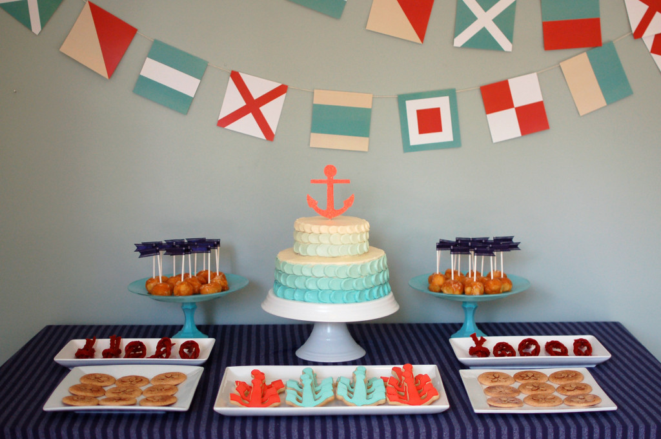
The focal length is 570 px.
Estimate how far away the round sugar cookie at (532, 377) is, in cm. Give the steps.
Endpoints: (513, 377), (547, 375)
Real size ≈ 7.2 cm
Size in pixels = √((547 − 513)² + (377 − 375)²) = 34 px
Distance from the camera = focal length × real size / size in pixels = 570 × 7.2 / 34 = 120.7 cm
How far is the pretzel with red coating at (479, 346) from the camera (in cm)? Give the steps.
Endpoints: (475, 333), (475, 356)
Real size ≈ 5.5 cm
Size in pixels = 356 − 333 = 23 px
Distance from the camera = focal length × real size / size in pixels = 570 × 5.5 / 23 = 136.3 cm
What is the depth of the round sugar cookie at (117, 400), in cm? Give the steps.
Endpoints: (98, 401), (136, 401)
Real size ≈ 7.3 cm
Size in pixels = 136 − 98 = 38 px
Distance from the camera = focal length × real size / size in pixels = 570 × 7.3 / 38 = 109.5 cm
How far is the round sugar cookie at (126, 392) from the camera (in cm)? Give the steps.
Endpoints: (105, 391), (141, 392)
Real size ≈ 7.3 cm
Size in pixels = √((141 − 105)² + (392 − 391)²) = 36 px
Distance from the camera = focal length × real size / size in pixels = 570 × 7.3 / 36 = 115.6 cm
